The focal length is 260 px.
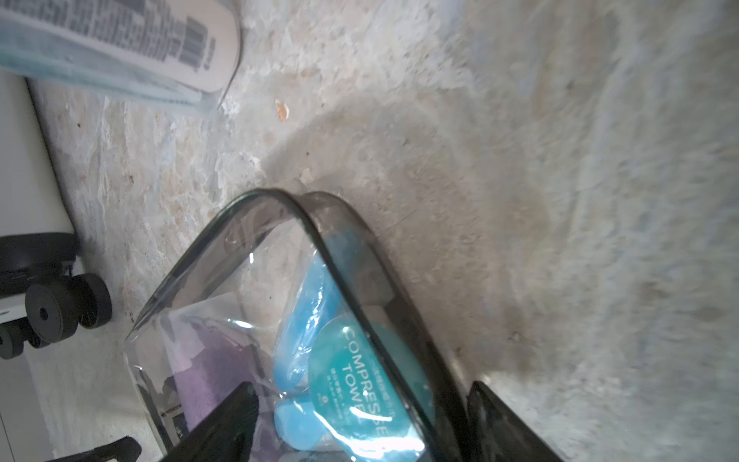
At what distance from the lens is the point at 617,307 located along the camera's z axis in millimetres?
88

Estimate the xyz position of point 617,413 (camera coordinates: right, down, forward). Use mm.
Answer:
(94, 55, 92)

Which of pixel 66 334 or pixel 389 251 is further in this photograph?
pixel 66 334

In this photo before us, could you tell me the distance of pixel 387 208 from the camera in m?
0.119

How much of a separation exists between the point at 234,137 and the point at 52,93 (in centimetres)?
27.1

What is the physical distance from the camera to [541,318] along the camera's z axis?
98mm

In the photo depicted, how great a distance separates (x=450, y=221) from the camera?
0.353ft

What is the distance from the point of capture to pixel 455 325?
0.371 ft

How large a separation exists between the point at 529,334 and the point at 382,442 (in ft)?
0.226

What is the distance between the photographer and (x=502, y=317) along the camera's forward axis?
10.4 centimetres

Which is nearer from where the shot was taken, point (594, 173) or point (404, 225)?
point (594, 173)

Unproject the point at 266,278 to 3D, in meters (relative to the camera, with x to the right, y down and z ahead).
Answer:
(-0.056, 0.018, 0.163)

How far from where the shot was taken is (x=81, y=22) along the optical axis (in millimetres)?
93

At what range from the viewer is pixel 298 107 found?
133 mm

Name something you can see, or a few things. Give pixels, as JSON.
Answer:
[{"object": "clear toiletry pouch", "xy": [280, 320]}]

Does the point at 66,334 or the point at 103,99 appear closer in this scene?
the point at 103,99

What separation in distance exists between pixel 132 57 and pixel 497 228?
6.55 inches

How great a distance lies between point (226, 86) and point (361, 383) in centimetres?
16.7
